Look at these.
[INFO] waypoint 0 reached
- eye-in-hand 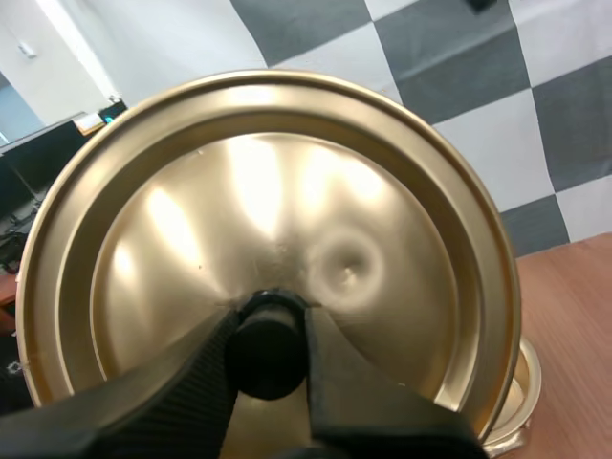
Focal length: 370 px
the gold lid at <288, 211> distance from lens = 148 millimeters
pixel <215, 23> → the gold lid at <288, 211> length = 487 millimeters
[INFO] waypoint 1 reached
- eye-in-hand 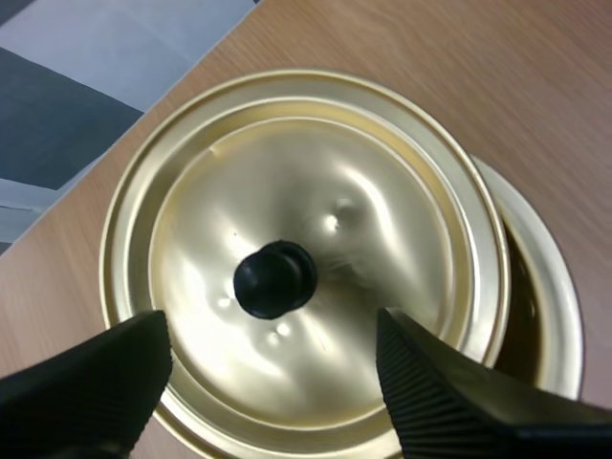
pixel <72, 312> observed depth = 305 millimeters
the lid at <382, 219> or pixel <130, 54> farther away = pixel <130, 54>
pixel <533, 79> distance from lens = 199 millimeters
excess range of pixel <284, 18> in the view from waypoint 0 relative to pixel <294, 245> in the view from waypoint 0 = 360 millimeters
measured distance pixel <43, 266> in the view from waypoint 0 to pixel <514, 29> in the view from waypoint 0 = 557 millimeters
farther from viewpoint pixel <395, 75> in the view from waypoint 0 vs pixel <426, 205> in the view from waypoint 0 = pixel <395, 75> in the view from waypoint 0
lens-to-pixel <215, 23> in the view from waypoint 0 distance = 522 millimeters
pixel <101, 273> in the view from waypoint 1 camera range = 170 millimeters
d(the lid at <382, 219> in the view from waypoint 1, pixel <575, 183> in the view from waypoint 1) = 113 millimeters
